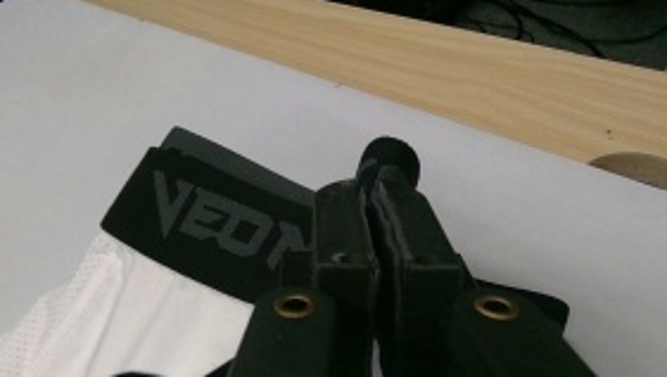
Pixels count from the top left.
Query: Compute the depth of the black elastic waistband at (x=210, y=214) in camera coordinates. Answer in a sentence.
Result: The camera is separated from the black elastic waistband at (x=210, y=214) by 16.8 cm.
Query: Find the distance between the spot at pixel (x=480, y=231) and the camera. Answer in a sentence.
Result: The spot at pixel (x=480, y=231) sits 20.0 cm from the camera.
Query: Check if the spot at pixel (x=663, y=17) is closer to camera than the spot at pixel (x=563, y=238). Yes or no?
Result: No
